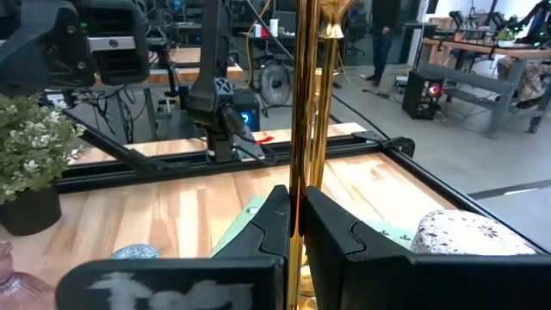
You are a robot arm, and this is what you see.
Does the spot at pixel column 434, row 144 appear closer to the camera than the spot at pixel column 48, row 249 in this picture? (Y/N)
N

Range to the spot at pixel column 37, row 234 in inches?
15.7

Measure how far the spot at pixel column 434, row 144 and the spot at pixel column 479, row 62 are from each other. (Unit: inches)
51.4

How far from the camera would you say the spot at pixel column 479, row 62 is in inches?
123.8

So how far away from us is the spot at pixel column 436, row 31 in this picture in inches?
143.4

Please tell me the depth of the spot at pixel column 126, row 29 as seen from the camera. (Unit: inches)
8.4

How far are the spot at pixel column 126, row 29 and the spot at pixel column 37, row 234 from each other in inches?
14.3

Can you tell how far the spot at pixel column 52, row 179 is from the camera in inches?
14.6

